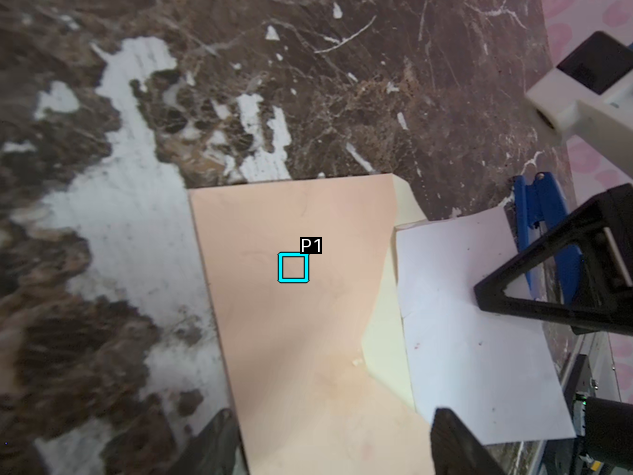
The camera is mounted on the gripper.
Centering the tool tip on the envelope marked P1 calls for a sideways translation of 1.5 centimetres left.
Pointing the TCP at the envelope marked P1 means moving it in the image up.
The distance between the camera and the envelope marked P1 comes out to 13.5 centimetres.
